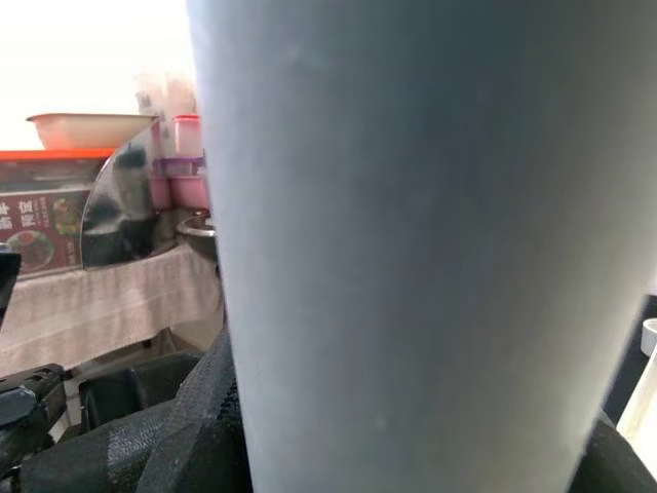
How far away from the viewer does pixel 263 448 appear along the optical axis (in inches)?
2.44

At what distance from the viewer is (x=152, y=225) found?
97.4cm

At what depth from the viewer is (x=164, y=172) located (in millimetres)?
999

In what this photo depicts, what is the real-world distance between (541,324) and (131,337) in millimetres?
1016

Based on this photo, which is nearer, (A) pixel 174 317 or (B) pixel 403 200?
(B) pixel 403 200

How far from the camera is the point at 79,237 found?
0.869 meters

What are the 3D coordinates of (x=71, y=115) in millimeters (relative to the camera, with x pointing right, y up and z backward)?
(-546, 267, -874)

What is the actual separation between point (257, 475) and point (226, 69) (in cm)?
5.9

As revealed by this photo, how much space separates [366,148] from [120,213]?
0.988 metres

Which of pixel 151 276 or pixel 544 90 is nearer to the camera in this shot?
pixel 544 90

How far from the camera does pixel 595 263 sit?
0.048m

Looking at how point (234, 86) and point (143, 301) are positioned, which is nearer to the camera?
point (234, 86)

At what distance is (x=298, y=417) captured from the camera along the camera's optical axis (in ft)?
0.189

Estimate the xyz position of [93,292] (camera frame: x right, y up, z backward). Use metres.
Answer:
(-0.494, -0.106, -0.867)

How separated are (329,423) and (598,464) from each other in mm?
43

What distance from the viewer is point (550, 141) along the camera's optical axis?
43mm

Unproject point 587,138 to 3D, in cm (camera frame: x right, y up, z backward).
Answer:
(2.7, 1.1, -4.3)

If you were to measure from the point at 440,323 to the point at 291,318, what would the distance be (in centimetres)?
1.9

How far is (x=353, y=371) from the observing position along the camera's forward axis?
5.3 cm

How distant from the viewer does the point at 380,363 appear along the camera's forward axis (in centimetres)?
5.2

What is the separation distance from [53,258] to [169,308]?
0.849ft
